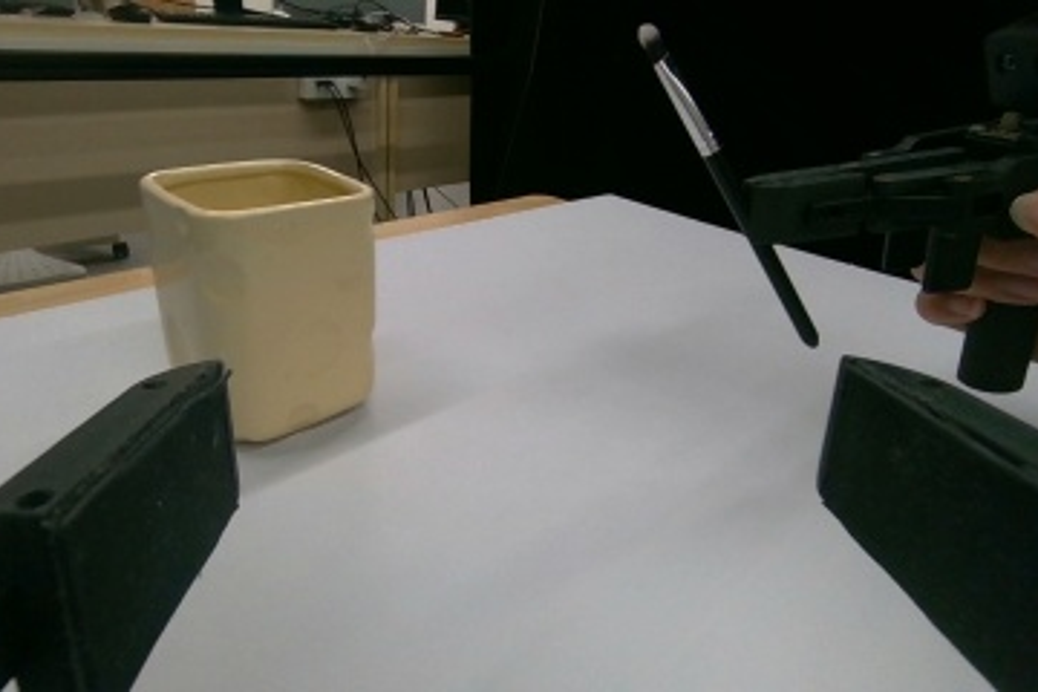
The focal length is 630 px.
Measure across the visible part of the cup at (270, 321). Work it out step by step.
True size ≈ 13.3 cm
Edges: (253, 162), (283, 435)
Apparent size = √((283 - 253)² + (435 - 162)²) = 275 px
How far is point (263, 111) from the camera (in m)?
1.502
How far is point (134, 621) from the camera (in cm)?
6.7
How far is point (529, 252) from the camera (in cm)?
54.8
